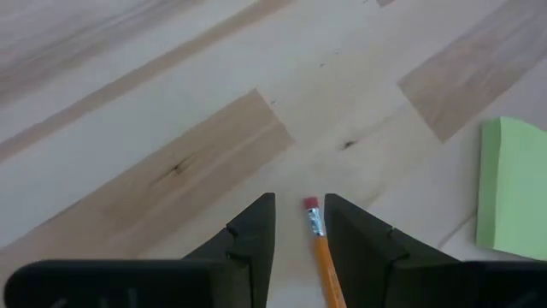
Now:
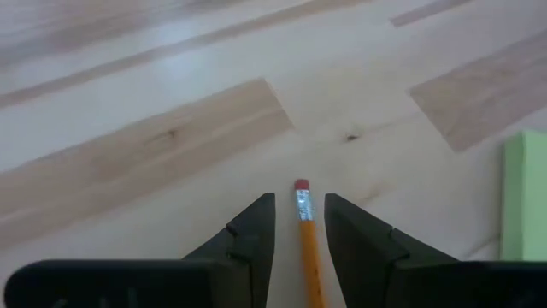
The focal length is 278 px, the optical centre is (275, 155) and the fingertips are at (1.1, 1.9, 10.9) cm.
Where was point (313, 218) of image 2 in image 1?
[324, 233]
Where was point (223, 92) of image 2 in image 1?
[218, 114]
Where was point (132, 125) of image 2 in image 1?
[132, 167]
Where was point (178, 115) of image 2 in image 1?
[177, 148]
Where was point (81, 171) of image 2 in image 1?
[97, 224]
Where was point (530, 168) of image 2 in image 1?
[504, 155]
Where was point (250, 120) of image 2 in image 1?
[251, 140]
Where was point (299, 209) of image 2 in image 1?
[311, 226]
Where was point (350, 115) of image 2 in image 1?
[345, 119]
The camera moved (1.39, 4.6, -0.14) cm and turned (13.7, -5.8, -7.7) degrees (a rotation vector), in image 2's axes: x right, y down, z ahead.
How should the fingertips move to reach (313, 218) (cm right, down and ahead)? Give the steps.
In image 1: (324, 233)
Lens distortion: small
Corrected for the turn = (324, 233) rotated by (-13.7, 5.8, 7.7) degrees = (343, 323)
Disparity in y = 323 - 218 = 105 px
Pixels from centre = 323 - 155 = 168 px
Depth = (focal length * move down - pixels from centre * move ahead) / disparity = (278 * 4.6 - 168 * (-0.14)) / 105 = (1278.8 - (-23.52)) / 105 = 1302.32 / 105 = 12.4 cm
Right of the camera = (x - centre x) * depth / focal length = (313 - 275) * 12.4 / 278 = 1.7 cm
Down from the camera = (y - centre y) * depth / focal length = (218 - 155) * 12.4 / 278 = 2.8 cm
From the fingertips = (right, down, depth) - fingertips = (1.7, 2.8, 12.4) - (1.1, 1.9, 10.9) = (0.6, 0.9, 1.5) cm
If I closed now, would that point be between the fingertips? maybe
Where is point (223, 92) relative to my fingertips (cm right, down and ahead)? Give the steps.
In image 1: (218, 114)
Lens distortion: small
Corrected for the turn = (218, 114) rotated by (-13.7, 5.8, 7.7) degrees = (249, 176)
Disparity in y = 176 - 92 = 84 px
Pixels from centre = 176 - 155 = 21 px
Depth = (focal length * move down - pixels from centre * move ahead) / disparity = (278 * 4.6 - 21 * (-0.14)) / 84 = (1278.8 - (-2.94)) / 84 = 1281.74 / 84 = 15.3 cm
Right of the camera = (x - centre x) * depth / focal length = (223 - 275) * 15.3 / 278 = -2.9 cm
Down from the camera = (y - centre y) * depth / focal length = (92 - 155) * 15.3 / 278 = -3.5 cm
From the fingertips = (right, down, depth) - fingertips = (-2.9, -3.5, 15.3) - (1.1, 1.9, 10.9) = (-4.0, -5.4, 4.4) cm
If I closed now, would that point be between the fingertips? no
